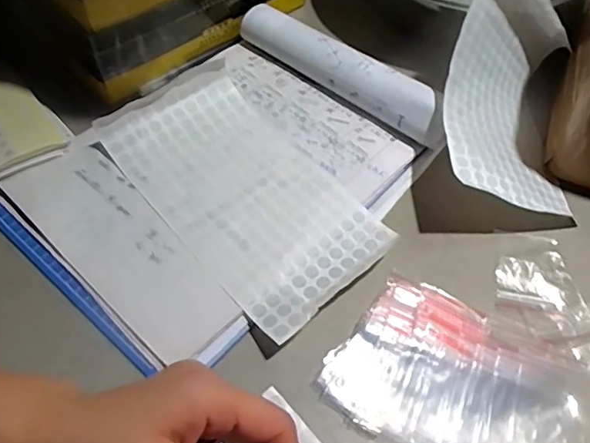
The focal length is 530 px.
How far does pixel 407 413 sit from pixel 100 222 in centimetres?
24.9

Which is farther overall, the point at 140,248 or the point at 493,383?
the point at 140,248

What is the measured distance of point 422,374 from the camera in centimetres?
33.5

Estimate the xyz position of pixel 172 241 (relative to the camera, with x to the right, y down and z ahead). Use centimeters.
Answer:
(-8.9, 1.5, 38.2)

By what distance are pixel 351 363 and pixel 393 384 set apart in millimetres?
29

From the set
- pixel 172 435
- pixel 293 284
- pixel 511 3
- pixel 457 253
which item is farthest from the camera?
pixel 511 3

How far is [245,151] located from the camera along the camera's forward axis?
0.435m

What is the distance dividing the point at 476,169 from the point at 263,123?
7.09 inches

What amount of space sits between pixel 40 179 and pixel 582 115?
0.415 meters

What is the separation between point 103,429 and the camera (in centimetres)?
24.1

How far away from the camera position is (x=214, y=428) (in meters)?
0.253

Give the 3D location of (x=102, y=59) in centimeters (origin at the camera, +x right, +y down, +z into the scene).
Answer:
(-15.5, -13.0, 42.4)

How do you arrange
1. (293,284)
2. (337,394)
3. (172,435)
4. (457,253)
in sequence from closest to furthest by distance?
(172,435) → (337,394) → (293,284) → (457,253)

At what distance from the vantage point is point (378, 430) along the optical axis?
12.58 inches

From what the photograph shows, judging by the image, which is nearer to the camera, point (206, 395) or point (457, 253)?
point (206, 395)

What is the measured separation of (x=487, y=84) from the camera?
0.456 meters

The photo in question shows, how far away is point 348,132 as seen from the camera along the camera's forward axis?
0.447 meters

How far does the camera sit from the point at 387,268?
387 millimetres

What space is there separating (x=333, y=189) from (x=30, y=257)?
0.228 m

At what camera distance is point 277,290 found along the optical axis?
0.360 metres

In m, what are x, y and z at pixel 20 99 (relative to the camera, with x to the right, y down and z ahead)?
(-0.218, -0.097, 0.418)

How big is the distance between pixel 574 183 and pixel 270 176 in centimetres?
25.4

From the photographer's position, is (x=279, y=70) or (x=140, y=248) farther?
(x=279, y=70)
